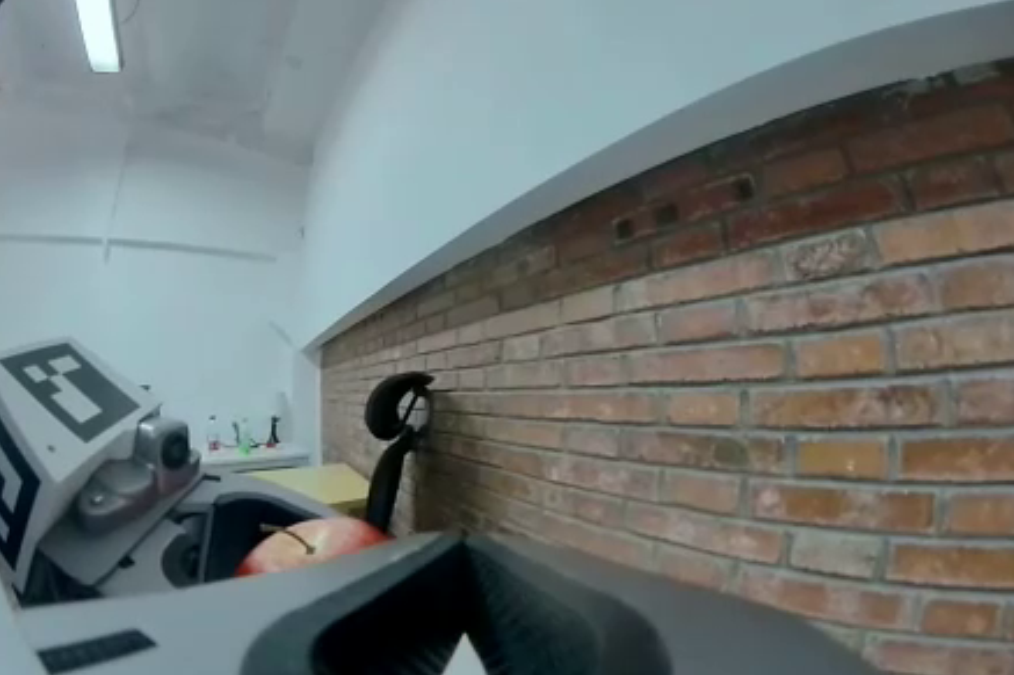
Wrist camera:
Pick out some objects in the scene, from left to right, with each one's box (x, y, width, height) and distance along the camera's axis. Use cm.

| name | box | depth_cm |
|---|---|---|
| yellow board | [248, 464, 121, 53] | 123.8 |
| black office chair | [364, 371, 70, 163] | 80.0 |

